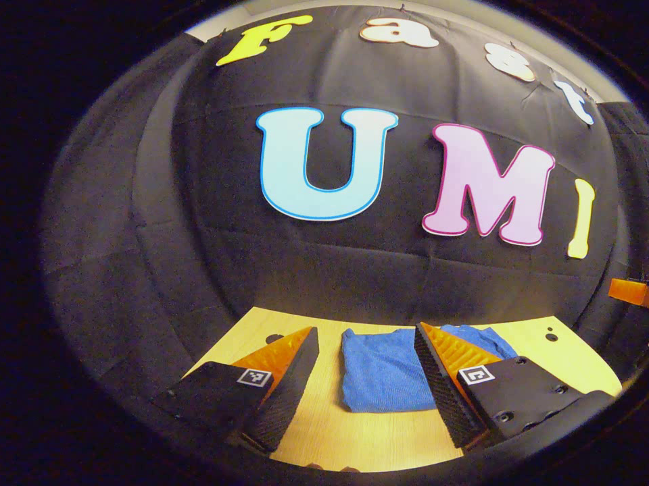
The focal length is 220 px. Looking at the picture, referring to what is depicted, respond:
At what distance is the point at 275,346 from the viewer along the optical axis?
4.21 inches

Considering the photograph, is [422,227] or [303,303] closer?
[422,227]

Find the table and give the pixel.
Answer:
[370, 439]

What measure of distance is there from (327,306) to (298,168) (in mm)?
405

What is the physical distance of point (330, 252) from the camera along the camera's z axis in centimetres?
50.6

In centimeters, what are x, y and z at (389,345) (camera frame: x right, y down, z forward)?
(14.9, 28.8, 46.0)

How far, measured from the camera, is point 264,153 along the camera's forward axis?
0.460 metres

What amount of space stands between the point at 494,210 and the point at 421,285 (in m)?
0.284

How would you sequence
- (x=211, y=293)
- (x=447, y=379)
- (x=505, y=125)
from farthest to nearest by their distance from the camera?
1. (x=211, y=293)
2. (x=505, y=125)
3. (x=447, y=379)

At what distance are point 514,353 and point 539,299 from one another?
257 mm

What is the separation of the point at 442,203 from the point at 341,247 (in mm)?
257

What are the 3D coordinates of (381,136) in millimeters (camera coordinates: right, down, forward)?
(114, -266, 408)

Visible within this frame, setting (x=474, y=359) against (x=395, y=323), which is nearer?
(x=474, y=359)

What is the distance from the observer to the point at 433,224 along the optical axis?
1.427ft

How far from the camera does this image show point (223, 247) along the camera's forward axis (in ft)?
1.872

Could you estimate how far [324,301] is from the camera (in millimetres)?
560

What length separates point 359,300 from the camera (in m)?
0.538

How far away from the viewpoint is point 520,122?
30.5 cm
